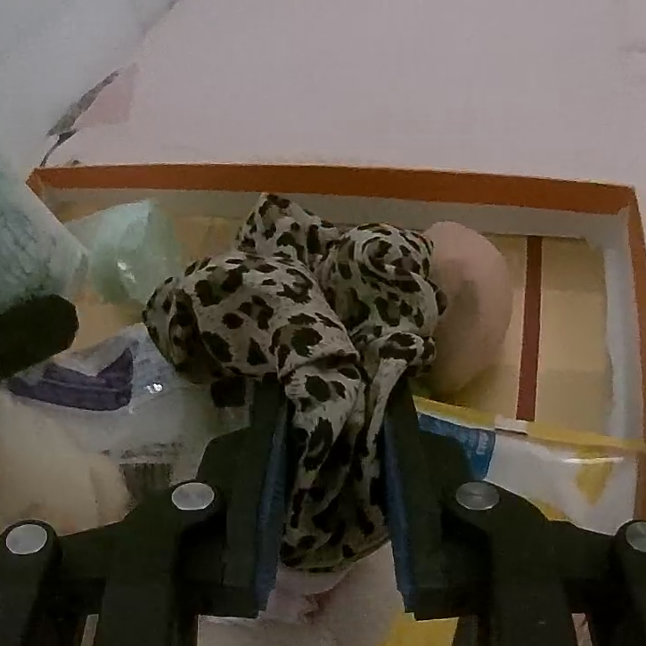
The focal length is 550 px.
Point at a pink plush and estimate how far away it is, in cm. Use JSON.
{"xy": [472, 298], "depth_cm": 16.5}
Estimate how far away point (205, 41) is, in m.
0.428
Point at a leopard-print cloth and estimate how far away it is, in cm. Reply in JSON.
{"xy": [303, 315], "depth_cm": 11.6}
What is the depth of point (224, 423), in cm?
14.2
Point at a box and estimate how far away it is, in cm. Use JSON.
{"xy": [641, 262], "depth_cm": 17.0}
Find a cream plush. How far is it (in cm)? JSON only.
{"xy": [36, 467], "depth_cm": 12.0}
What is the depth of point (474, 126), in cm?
28.4
